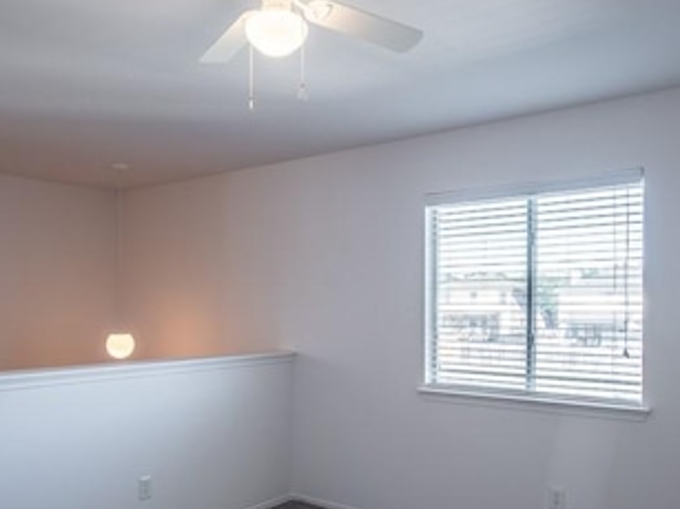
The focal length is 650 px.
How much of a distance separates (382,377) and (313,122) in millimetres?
1605

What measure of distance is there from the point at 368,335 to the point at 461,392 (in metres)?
0.73

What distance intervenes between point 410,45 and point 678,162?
173 centimetres

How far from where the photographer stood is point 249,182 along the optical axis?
4825 mm

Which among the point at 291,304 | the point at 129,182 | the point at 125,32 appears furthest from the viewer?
the point at 129,182

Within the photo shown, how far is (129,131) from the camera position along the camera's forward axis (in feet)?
12.7

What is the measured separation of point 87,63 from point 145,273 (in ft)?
9.58

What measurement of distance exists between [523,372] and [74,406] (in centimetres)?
238

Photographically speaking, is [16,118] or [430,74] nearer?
[430,74]

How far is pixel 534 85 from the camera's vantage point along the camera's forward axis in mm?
3146

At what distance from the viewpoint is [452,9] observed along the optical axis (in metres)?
2.37

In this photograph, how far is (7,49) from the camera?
8.69 feet

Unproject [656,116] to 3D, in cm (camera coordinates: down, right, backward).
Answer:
(-65, 151, -324)

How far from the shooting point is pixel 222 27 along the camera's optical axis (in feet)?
8.07

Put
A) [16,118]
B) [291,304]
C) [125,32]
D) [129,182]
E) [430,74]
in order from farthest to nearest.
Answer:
[129,182]
[291,304]
[16,118]
[430,74]
[125,32]

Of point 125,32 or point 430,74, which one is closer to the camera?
point 125,32

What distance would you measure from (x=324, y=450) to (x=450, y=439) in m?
0.97

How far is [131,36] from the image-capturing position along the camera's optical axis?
2.53 meters

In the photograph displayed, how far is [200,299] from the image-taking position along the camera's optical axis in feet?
16.6

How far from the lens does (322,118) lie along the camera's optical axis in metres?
3.63

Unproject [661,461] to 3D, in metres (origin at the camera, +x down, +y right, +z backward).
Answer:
(1.00, 1.53, -3.08)

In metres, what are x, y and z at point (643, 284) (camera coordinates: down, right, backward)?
(0.16, 1.47, -3.21)
